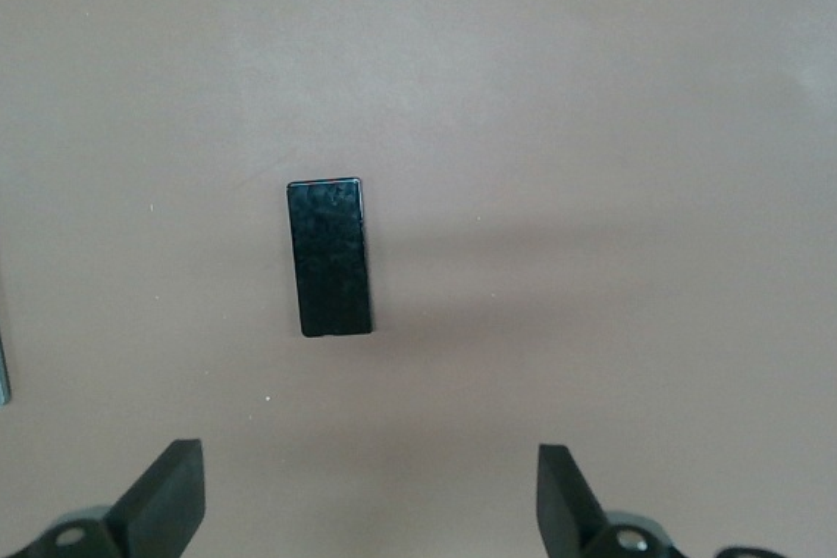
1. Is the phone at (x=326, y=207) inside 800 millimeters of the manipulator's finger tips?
yep
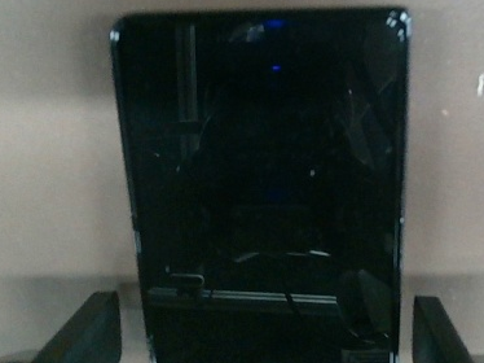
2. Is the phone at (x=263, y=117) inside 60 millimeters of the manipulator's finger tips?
nope
